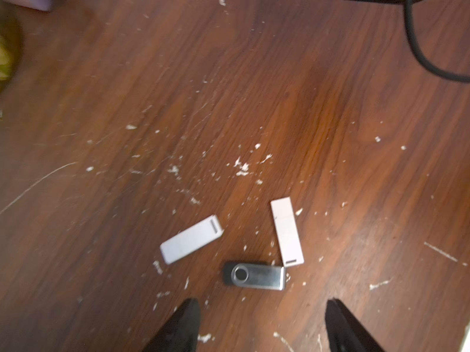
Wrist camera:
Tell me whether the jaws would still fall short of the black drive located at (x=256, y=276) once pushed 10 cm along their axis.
no

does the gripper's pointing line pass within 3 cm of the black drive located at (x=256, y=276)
no

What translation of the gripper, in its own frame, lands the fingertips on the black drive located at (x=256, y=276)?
0.6 cm left / 5.5 cm down / 5.9 cm forward

